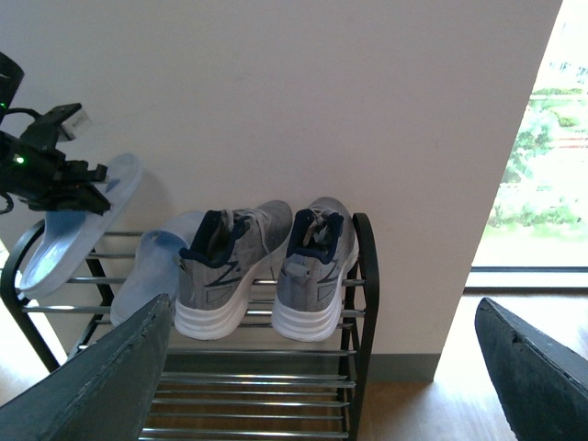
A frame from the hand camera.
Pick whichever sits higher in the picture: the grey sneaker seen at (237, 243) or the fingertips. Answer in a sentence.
In the picture, the grey sneaker seen at (237, 243) appears higher than the fingertips.
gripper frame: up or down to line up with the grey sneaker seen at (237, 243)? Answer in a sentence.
Move the gripper down.
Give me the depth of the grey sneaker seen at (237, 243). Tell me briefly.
Roughly 442mm from the viewpoint.
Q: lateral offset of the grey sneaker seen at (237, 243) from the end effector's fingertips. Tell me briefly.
Something like 77mm left.
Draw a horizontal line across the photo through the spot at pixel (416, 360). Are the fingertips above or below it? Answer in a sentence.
In the photo, the fingertips are above the spot at pixel (416, 360).
